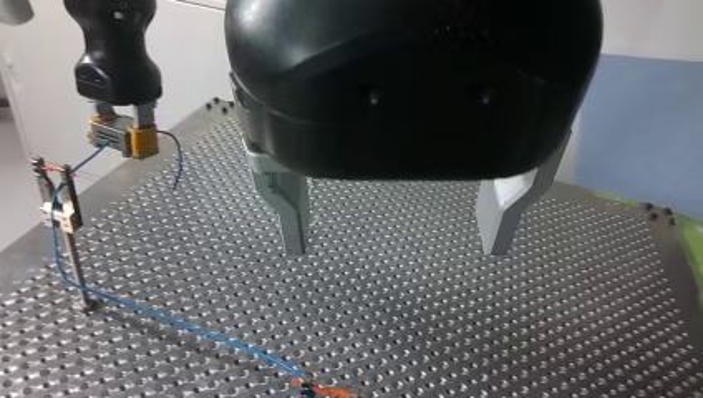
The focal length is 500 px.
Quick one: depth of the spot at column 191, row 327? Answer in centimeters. 50.6 cm
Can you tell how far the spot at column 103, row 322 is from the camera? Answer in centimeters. 50.1 cm
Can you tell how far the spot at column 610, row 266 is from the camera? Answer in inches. 27.0 in
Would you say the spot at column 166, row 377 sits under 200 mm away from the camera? No
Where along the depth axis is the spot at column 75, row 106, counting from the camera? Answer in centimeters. 163.9 cm
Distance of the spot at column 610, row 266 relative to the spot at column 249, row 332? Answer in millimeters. 489 mm
